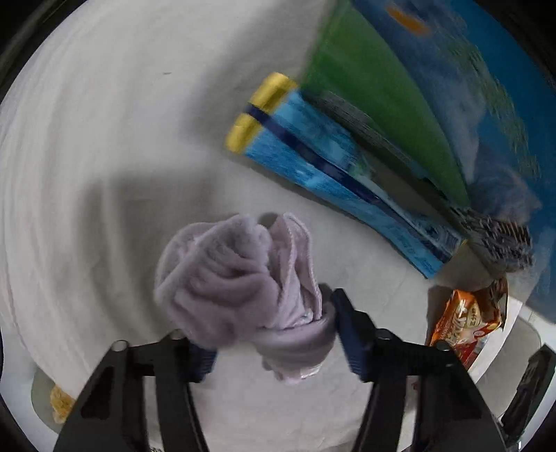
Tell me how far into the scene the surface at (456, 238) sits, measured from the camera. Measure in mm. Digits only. 110
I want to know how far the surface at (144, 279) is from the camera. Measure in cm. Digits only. 10
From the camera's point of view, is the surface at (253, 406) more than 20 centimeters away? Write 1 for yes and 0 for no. 0
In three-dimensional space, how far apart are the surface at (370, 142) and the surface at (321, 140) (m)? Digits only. 0.03
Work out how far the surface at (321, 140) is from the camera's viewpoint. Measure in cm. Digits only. 9
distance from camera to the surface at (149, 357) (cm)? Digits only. 6
